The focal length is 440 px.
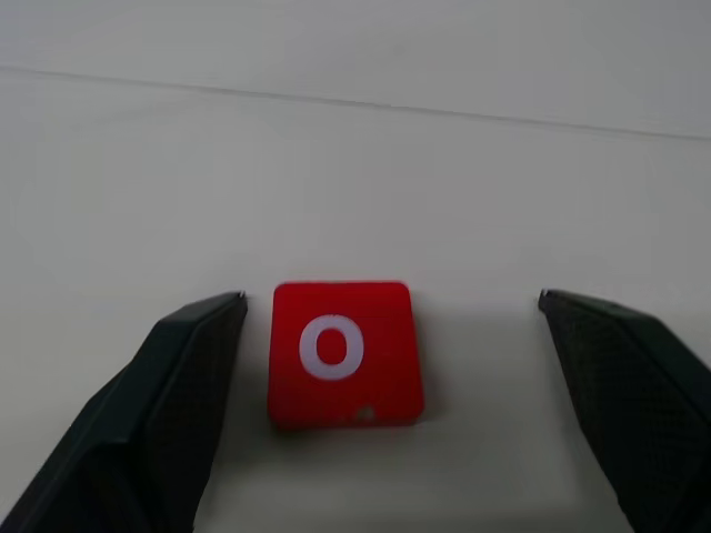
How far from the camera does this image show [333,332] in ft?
0.30

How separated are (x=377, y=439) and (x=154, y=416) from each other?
0.162 feet

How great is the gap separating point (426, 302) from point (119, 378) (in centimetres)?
7.0

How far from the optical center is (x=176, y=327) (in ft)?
0.24

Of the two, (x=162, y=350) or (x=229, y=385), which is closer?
(x=162, y=350)

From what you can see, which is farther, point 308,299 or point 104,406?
point 308,299

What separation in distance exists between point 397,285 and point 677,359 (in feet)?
0.17

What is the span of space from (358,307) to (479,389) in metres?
0.03

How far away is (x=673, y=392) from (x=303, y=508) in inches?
2.55

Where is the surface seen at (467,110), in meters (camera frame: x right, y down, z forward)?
(0.041, -0.055, 0.154)

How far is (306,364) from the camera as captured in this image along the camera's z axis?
0.09m

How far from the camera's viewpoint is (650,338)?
7.0cm

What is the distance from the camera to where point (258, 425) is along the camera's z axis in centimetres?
9.2

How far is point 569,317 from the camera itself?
8.7 centimetres

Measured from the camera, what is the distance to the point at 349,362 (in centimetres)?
9.0

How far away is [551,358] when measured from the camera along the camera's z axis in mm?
102

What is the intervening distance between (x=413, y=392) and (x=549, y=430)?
3.1cm

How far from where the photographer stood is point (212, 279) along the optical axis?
0.357 feet

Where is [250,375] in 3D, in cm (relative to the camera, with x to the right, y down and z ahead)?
(-2.2, 2.4, 9.7)

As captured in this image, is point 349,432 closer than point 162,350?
No

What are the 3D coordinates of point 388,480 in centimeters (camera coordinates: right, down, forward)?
(0.8, 4.3, 8.8)
